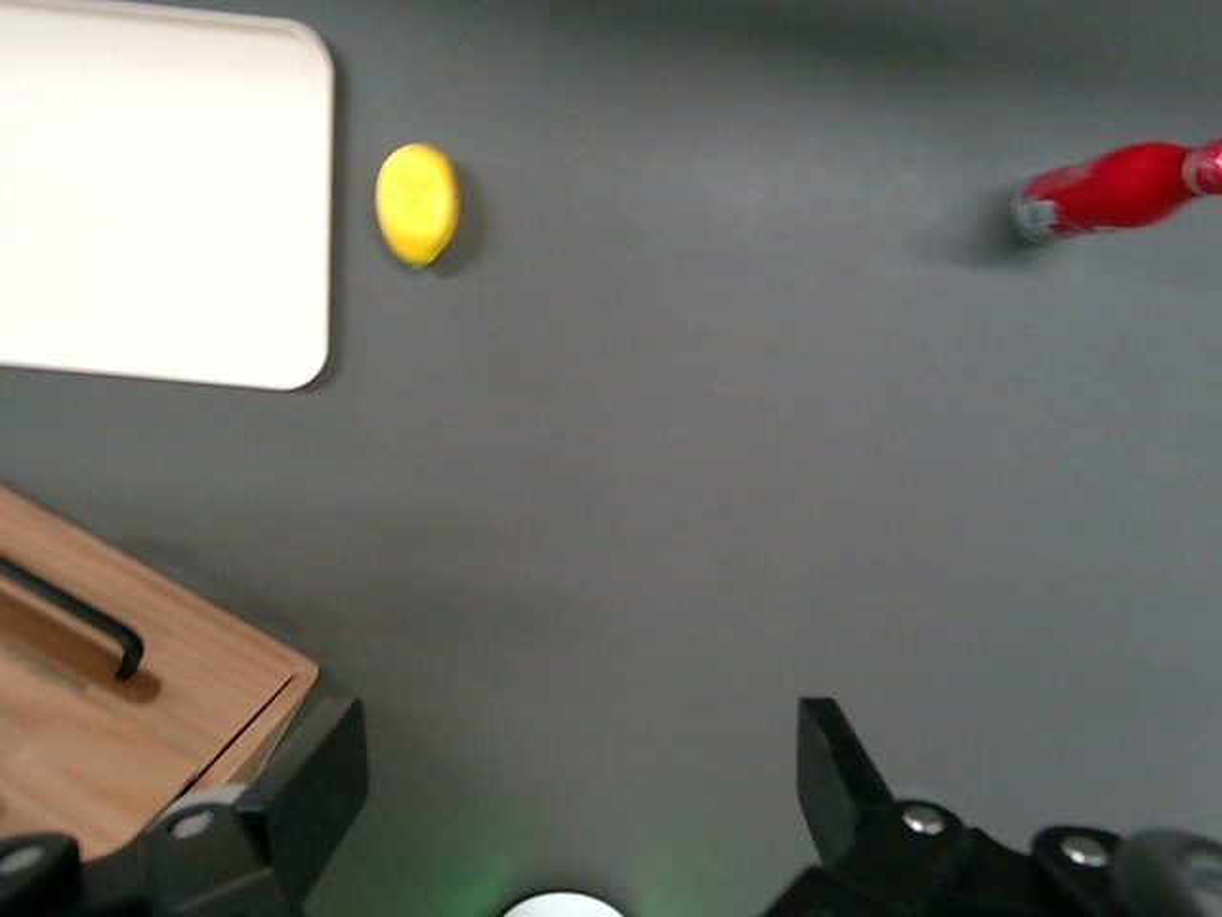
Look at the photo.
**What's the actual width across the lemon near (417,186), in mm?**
60

